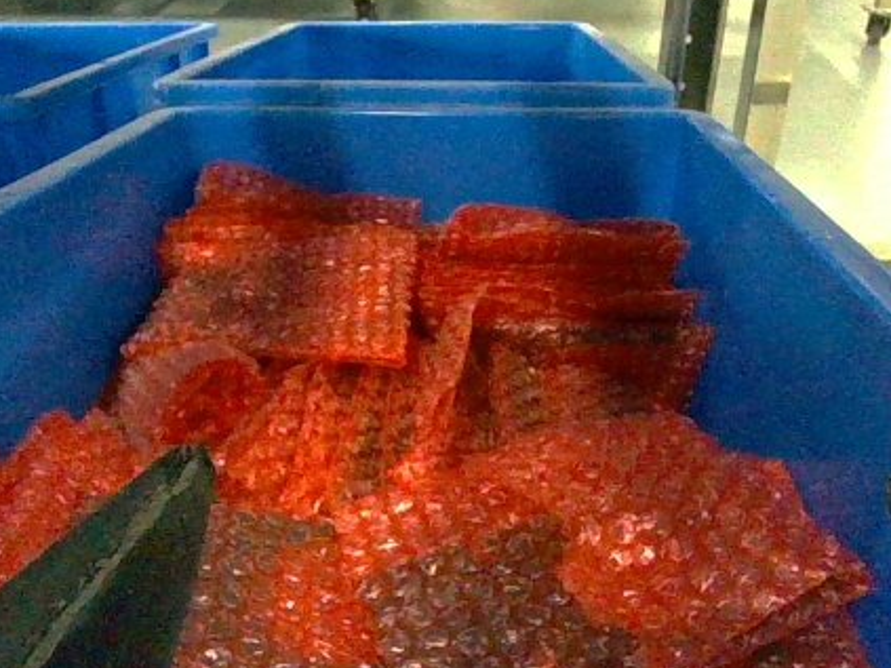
- From the tips of the fingers, how far forward along the approach axis is the large blue bin at x=17, y=296? Tell me briefly.
- The large blue bin at x=17, y=296: 22.3 centimetres.
- Does the large blue bin at x=17, y=296 lie left or right of the jaws? Tell me briefly.
- Easy: left.
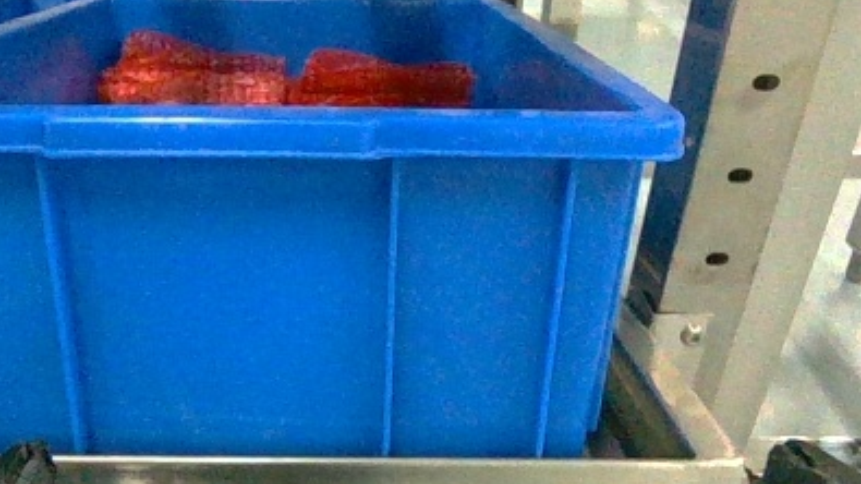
- From the tips of the fingers, how far forward along the approach axis is the blue bin at x=90, y=277? Tell me briefly.
- The blue bin at x=90, y=277: 22.4 centimetres.
- Does the blue bin at x=90, y=277 lie left or right of the jaws? Tell me briefly.
- Easy: left.
